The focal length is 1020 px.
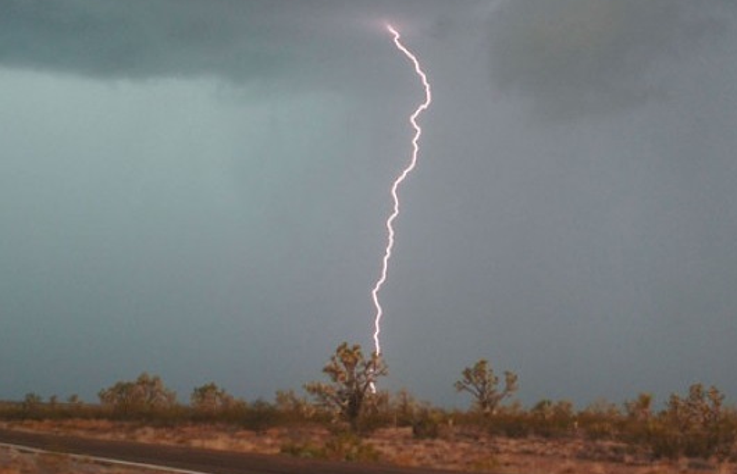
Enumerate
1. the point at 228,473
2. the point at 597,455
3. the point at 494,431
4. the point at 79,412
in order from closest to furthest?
the point at 228,473 → the point at 597,455 → the point at 494,431 → the point at 79,412

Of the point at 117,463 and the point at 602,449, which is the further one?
the point at 602,449

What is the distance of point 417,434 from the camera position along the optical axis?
43230mm

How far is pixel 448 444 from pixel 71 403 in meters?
45.4

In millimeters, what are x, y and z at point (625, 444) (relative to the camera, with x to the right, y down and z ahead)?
(9512, 7687, 37614)

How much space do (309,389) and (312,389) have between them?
0.18 m

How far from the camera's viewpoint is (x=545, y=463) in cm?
3091

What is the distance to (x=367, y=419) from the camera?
4883 centimetres

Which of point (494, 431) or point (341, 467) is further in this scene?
point (494, 431)

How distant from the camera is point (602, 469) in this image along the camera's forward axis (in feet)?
94.5

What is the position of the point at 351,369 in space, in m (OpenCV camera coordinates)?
(-0.88, 6.75, 52.00)

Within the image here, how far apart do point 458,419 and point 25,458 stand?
30.6 meters

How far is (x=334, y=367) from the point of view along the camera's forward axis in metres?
51.8

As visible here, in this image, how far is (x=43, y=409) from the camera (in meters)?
68.5

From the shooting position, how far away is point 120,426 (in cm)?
5265

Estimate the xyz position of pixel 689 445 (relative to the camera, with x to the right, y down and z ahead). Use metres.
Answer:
(10.58, 6.89, 33.44)

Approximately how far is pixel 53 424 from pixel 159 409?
7083 millimetres

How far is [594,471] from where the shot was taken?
2750cm

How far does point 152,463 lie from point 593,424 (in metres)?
27.5

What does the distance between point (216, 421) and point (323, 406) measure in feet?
20.3

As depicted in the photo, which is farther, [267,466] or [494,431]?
[494,431]

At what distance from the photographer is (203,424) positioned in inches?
2064

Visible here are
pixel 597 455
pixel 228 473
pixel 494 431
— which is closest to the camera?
pixel 228 473
